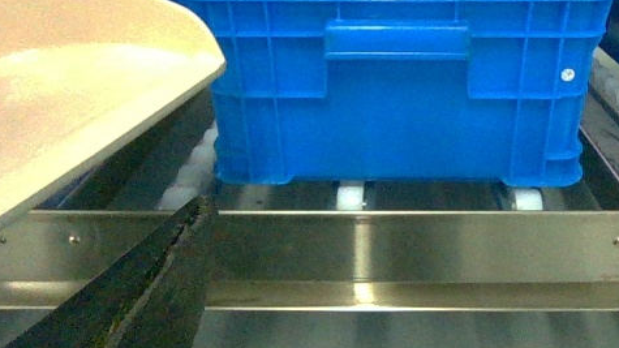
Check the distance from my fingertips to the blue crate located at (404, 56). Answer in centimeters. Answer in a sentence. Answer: The straight-line distance between the gripper tips and the blue crate located at (404, 56) is 27.5 cm.
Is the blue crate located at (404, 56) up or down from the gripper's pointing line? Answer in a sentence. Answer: To aim directly at the blue crate located at (404, 56), the end effector must shift, in its own frame, down.
